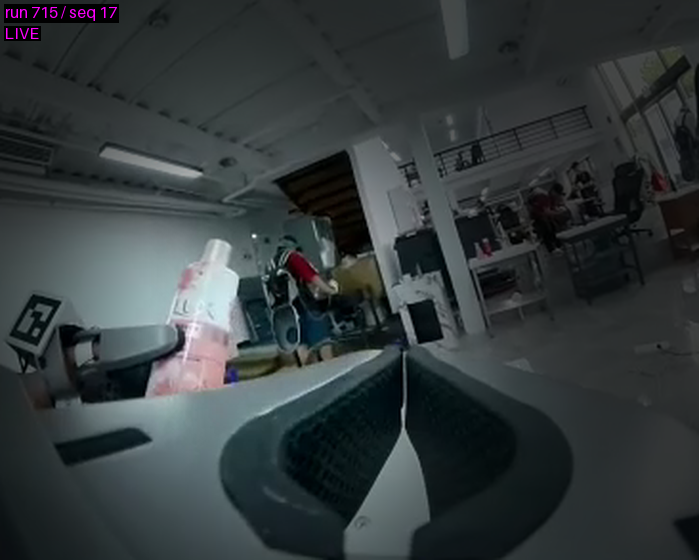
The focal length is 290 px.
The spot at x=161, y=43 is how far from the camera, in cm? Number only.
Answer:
147
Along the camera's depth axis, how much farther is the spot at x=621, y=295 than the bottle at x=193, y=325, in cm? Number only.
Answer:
190
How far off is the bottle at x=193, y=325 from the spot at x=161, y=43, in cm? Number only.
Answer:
238
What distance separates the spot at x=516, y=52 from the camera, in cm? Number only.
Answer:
218
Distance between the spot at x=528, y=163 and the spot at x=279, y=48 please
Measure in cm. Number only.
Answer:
448
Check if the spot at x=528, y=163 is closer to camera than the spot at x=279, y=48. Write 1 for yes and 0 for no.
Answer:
0
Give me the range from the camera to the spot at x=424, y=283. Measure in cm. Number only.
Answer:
279
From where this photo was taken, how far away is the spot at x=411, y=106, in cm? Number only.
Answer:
295
